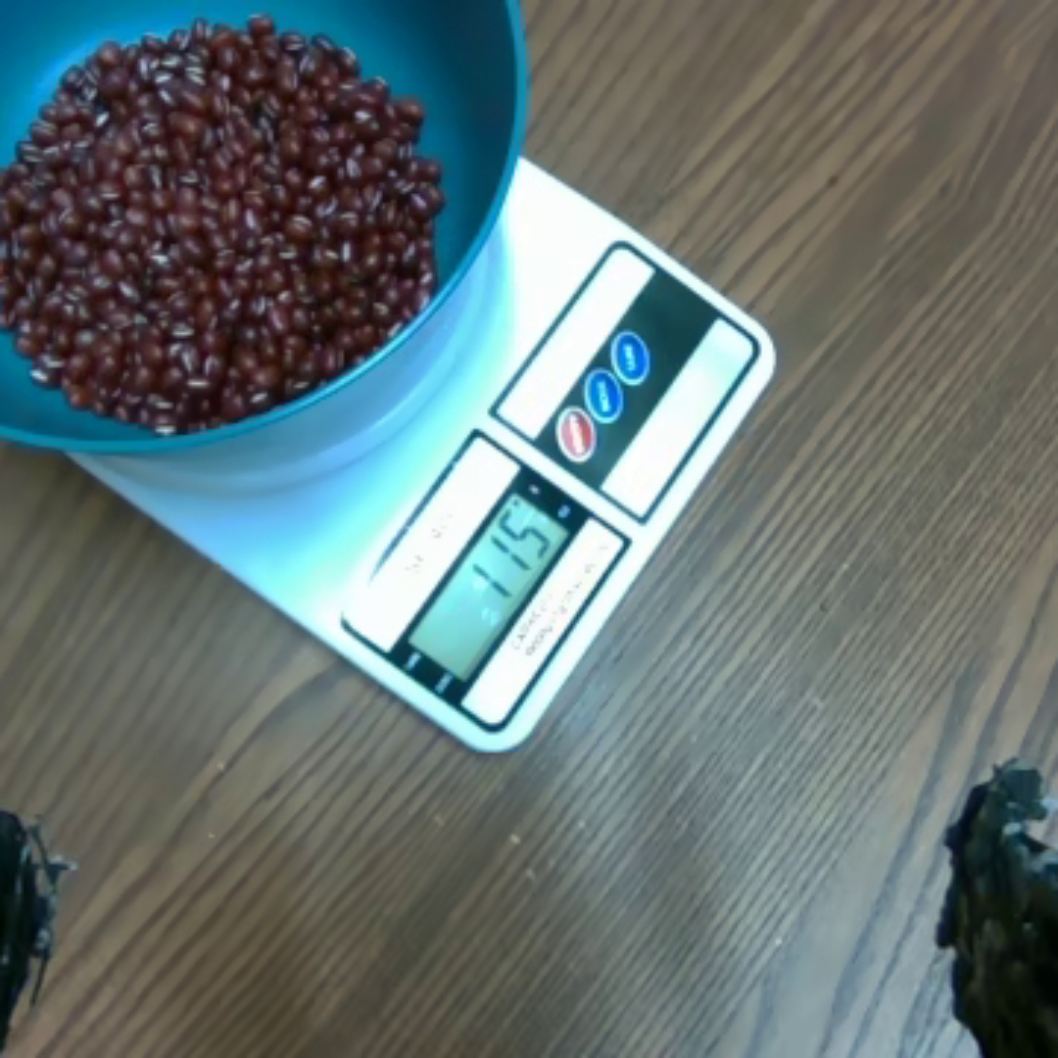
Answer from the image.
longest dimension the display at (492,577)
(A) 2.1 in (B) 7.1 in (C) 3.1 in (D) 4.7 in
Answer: A
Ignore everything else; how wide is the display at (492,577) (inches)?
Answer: 0.8 in.
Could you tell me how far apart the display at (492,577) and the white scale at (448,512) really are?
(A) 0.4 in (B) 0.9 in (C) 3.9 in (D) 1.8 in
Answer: B
